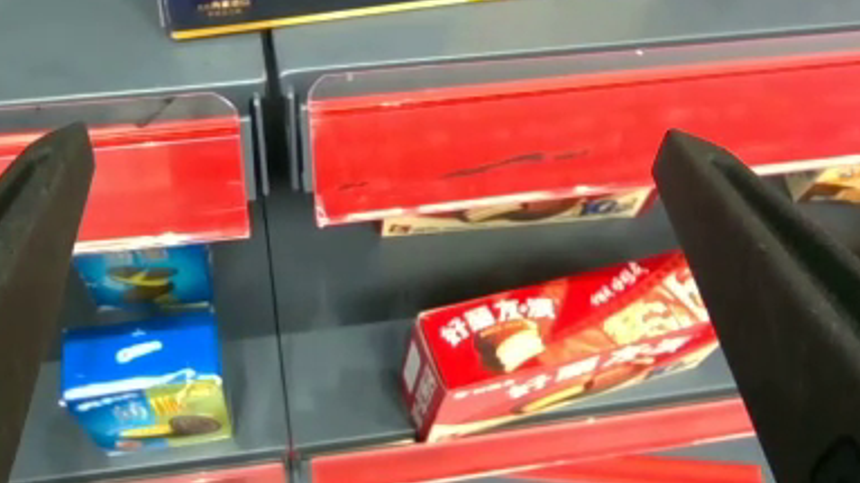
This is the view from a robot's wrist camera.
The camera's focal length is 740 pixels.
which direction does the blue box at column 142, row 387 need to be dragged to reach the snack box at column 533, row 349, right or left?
Right

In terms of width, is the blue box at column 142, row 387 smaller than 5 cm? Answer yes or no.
No

